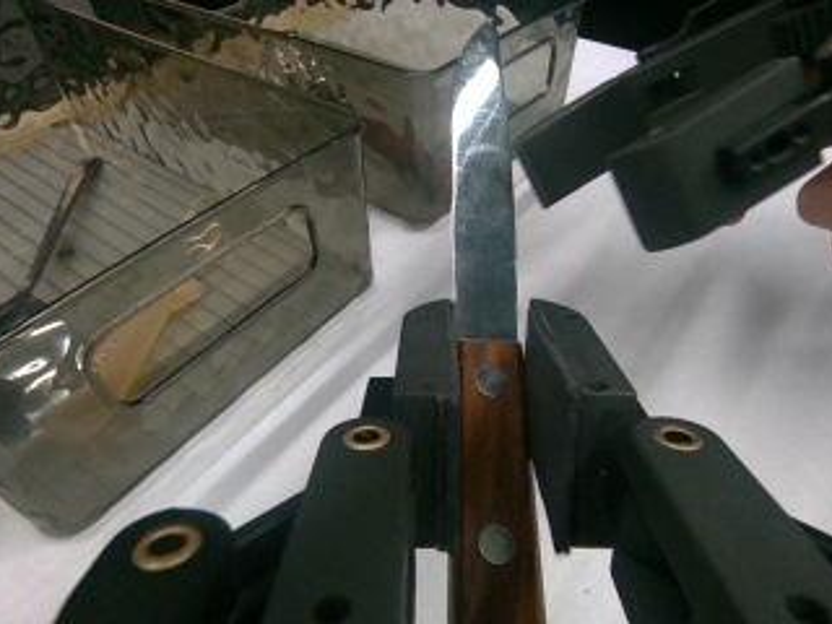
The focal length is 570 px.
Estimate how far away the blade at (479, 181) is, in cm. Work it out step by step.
Real size ≈ 1.2 cm
Opposite edges: (454, 182), (511, 180)
Size in pixels = sqrt((511 - 454)^2 + (182 - 180)^2) = 57 px
Distance = focal length * real size / size in pixels = 570 * 1.2 / 57 = 12.0 cm
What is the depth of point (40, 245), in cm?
26.5
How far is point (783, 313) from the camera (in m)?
0.243
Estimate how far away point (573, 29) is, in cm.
31.0
